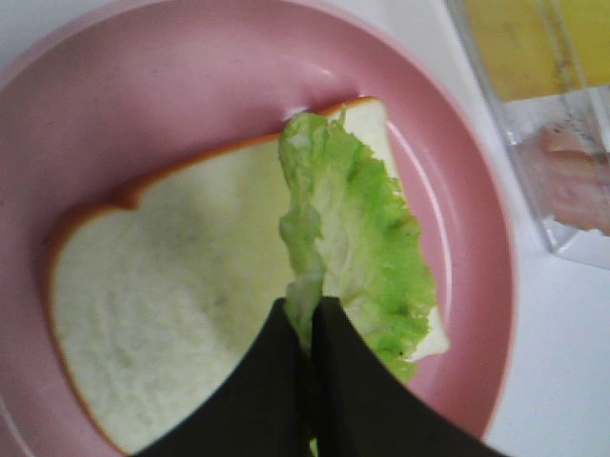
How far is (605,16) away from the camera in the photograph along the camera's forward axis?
0.173 metres

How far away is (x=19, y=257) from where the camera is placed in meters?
0.138

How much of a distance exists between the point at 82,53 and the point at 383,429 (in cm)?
12.2

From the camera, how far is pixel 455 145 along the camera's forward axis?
191 millimetres

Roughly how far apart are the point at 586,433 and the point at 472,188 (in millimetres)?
195

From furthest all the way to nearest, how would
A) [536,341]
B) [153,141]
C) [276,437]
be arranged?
[536,341], [153,141], [276,437]

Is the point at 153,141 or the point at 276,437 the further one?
the point at 153,141

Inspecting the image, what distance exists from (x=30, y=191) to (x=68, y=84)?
0.033 m

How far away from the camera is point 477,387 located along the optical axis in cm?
20.3

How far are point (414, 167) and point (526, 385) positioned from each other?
14.7 cm

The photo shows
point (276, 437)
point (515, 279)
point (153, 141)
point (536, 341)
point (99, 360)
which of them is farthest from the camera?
point (536, 341)

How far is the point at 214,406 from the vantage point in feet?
0.237

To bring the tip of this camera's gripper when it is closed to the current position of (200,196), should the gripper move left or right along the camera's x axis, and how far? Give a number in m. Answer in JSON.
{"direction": "left", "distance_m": 0.031}

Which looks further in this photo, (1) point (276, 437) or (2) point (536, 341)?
(2) point (536, 341)

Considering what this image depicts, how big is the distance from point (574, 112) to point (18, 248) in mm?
217

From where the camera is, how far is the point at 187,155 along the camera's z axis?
16.3 centimetres

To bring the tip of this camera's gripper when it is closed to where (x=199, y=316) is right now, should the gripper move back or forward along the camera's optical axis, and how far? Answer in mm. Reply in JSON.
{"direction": "forward", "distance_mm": 23}

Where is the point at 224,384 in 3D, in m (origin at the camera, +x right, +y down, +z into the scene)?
(-0.013, 0.030, 0.079)

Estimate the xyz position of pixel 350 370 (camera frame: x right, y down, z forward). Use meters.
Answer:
(0.008, 0.028, 0.082)

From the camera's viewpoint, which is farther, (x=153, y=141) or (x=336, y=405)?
(x=153, y=141)

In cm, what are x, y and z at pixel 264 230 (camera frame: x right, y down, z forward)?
(-1.3, 0.8, 15.4)

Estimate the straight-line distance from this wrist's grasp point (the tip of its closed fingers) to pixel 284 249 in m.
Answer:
0.041

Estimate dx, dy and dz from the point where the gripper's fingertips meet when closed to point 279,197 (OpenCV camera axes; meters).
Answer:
(-0.008, -0.035, 0.034)

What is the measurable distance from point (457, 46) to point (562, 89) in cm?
5.4

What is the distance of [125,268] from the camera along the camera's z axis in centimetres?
13.4

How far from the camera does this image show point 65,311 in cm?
13.0

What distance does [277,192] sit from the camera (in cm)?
15.5
